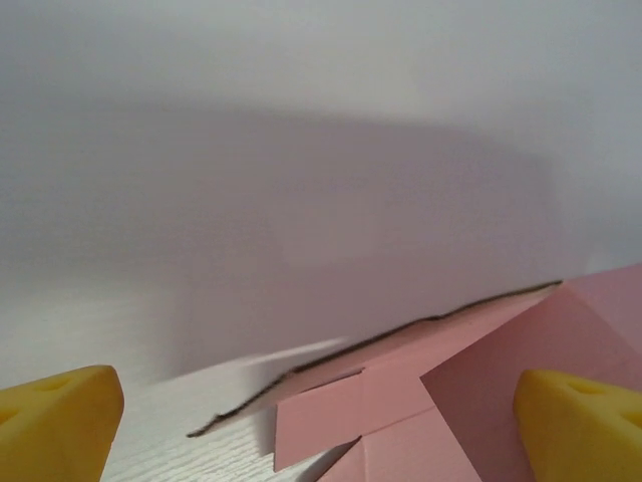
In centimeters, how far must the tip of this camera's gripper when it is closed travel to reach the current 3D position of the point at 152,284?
9.2

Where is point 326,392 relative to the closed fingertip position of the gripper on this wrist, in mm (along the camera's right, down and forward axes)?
(2, 37, 94)

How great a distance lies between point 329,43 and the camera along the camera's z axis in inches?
8.21

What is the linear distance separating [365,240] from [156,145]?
0.368 feet

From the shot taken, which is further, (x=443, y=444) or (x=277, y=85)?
(x=443, y=444)

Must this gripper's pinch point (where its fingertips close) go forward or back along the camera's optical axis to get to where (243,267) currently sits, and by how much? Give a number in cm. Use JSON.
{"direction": "forward", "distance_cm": 8.1}

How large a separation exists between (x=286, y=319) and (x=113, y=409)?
0.099 metres

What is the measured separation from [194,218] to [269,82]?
7.6 cm

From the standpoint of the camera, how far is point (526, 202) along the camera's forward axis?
29.8 centimetres

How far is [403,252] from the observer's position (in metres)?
0.226

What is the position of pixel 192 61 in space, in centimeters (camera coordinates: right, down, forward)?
(-5.4, -7.7, 16.8)

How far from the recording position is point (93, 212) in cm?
14.5

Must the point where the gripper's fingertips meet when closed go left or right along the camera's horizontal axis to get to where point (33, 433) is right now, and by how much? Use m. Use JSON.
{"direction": "left", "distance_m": 0.050}

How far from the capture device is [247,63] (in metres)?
0.182

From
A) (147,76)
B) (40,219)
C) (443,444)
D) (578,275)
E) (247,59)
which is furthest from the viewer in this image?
(578,275)

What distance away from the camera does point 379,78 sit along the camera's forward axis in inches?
8.90

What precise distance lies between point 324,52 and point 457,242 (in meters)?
0.140

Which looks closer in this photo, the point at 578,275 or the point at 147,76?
the point at 147,76

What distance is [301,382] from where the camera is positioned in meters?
0.183

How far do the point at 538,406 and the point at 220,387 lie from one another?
0.123 m

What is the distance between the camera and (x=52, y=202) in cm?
13.9

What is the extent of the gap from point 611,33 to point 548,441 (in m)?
0.479

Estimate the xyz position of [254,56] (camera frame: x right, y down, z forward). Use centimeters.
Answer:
(-3.0, -8.7, 18.4)

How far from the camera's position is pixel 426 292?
0.234m

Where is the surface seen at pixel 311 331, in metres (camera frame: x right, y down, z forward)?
(-0.003, 0.044, 0.190)

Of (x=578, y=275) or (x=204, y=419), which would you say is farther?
(x=578, y=275)

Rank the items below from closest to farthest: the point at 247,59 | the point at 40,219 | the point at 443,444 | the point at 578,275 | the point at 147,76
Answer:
the point at 40,219 → the point at 147,76 → the point at 247,59 → the point at 443,444 → the point at 578,275
